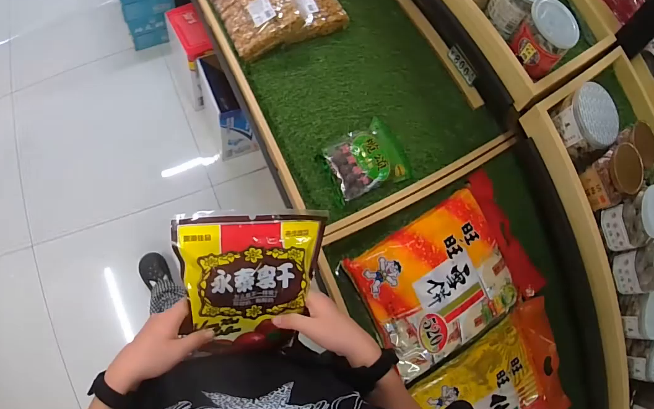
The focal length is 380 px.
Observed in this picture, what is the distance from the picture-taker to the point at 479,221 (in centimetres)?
85.6

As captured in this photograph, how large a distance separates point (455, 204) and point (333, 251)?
305 millimetres

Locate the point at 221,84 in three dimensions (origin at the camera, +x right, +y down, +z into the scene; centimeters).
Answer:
(-35.4, -41.0, 121.6)

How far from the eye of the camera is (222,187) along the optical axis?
1.49m

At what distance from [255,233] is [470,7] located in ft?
1.65

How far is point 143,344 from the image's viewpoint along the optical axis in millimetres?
352

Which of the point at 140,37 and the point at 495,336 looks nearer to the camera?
the point at 495,336

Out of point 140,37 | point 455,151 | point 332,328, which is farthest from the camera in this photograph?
point 140,37

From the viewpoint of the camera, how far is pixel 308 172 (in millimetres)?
891

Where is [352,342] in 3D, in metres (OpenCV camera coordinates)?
(0.036, 0.156, 0.415)

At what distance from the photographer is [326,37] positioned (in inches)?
38.98

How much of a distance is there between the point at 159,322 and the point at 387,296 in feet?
1.72

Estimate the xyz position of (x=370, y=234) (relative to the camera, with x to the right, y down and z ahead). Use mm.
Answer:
(103, 70, 887)

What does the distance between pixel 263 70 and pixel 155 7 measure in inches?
31.83

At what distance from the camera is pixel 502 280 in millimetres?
844

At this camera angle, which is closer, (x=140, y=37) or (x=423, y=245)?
(x=423, y=245)

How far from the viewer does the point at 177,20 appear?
1.18 metres

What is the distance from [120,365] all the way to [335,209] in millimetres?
607

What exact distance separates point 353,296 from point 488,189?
1.482ft

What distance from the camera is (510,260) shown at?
34.71 inches

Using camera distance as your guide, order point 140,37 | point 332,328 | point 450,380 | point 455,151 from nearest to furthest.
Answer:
point 332,328
point 450,380
point 455,151
point 140,37

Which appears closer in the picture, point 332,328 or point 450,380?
point 332,328

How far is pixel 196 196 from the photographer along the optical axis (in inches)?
58.90
